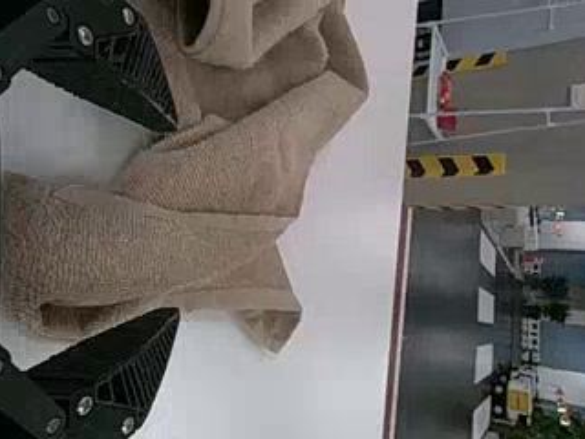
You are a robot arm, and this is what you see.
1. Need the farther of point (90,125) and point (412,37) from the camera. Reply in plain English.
Point (412,37) sits farther back.
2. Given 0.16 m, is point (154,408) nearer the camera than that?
no
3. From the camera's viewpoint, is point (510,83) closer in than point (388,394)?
yes
